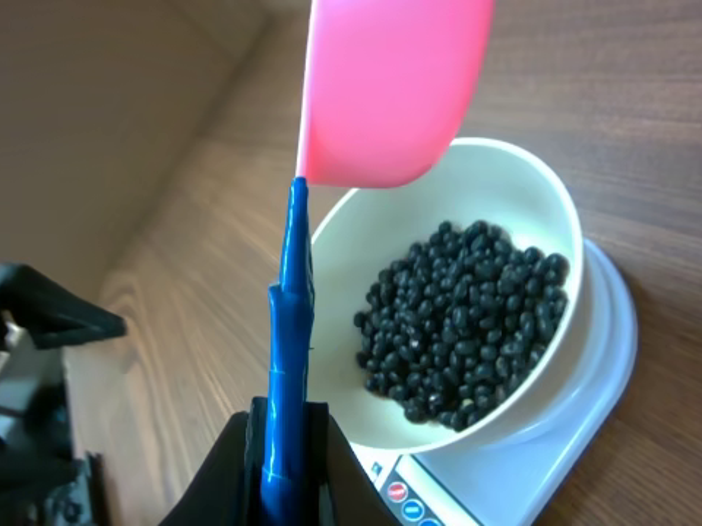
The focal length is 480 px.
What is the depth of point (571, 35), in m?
0.355
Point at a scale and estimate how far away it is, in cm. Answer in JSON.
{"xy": [487, 484], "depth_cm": 24.2}
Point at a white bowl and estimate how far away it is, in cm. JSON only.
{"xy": [490, 183], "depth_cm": 25.9}
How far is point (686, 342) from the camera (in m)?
0.225
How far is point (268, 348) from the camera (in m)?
0.464
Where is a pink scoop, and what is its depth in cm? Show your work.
Location: (397, 50)
Edge pixels: (304, 83), (470, 98)
Span in pixels = sqrt((470 - 304)^2 + (98 - 83)^2) = 167 px
Physical span ≈ 3.9 cm
Depth = focal length * physical span / span in pixels = 480 * 3.9 / 167 = 11.2 cm
